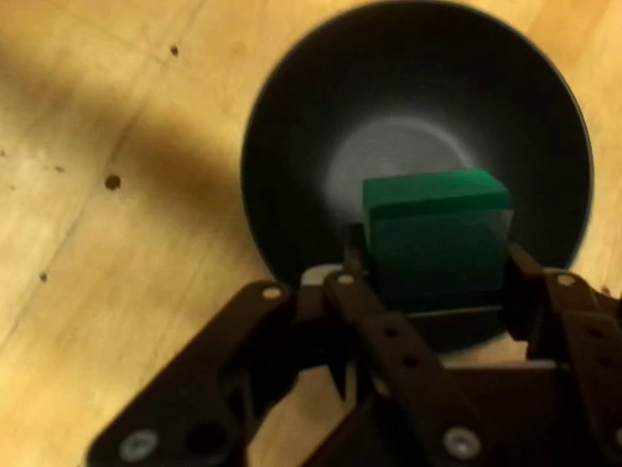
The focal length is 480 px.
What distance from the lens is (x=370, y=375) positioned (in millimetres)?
88

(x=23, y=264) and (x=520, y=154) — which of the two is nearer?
(x=520, y=154)

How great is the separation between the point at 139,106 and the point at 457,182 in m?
0.261

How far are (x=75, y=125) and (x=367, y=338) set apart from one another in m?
0.313

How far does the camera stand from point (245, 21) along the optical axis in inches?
13.44

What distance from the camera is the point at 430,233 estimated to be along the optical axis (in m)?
0.139

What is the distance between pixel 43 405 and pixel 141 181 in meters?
0.154

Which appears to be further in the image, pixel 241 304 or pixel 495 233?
pixel 495 233

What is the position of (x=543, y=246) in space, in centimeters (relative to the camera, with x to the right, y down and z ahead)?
(12.7, 0.7, 25.2)

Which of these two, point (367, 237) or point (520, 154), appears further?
point (520, 154)

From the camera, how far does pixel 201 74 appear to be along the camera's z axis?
337 millimetres

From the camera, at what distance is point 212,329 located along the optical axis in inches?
4.13

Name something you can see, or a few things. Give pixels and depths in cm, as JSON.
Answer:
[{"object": "table", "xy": [89, 343], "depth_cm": 31.4}, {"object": "black bowl", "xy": [406, 143], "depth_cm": 30.0}]

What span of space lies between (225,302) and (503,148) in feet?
0.647

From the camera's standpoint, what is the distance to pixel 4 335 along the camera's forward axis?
0.319m

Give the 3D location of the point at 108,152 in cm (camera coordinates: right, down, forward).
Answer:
(-13.6, -5.5, 33.3)

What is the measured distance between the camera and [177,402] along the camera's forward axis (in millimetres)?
84

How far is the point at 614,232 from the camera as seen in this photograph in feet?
0.989
